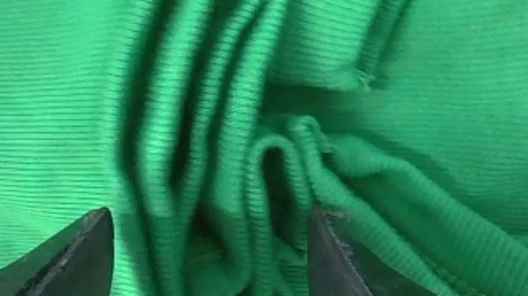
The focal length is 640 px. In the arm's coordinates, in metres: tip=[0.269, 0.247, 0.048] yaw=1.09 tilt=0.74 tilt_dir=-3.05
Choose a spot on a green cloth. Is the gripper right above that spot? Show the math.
Green cloth: pixel (208, 4)
Spot straight below the gripper: (220, 218)
Offset right in the picture ≈ -0.002 m
Offset up in the picture ≈ 0.052 m
Picture right, in the arm's axes = (cos(yaw), sin(yaw)) = (cos(1.09), sin(1.09)) = (0.462, 0.887)
Picture up, in the arm's axes = (-sin(yaw), cos(yaw)) = (-0.887, 0.462)
Move = offset right * picture right + offset up * picture up = -0.002 * (0.462, 0.887) + 0.052 * (-0.887, 0.462) = (-0.047, 0.022) m
Target = tip + move = (0.269, 0.247) + (-0.047, 0.022) = (0.222, 0.269) m
Length of the move = sqrt((-0.047)^2 + 0.022^2) = 0.052 m
Lined up (within 0.02 m)? 0.052 >= 0.02, so no
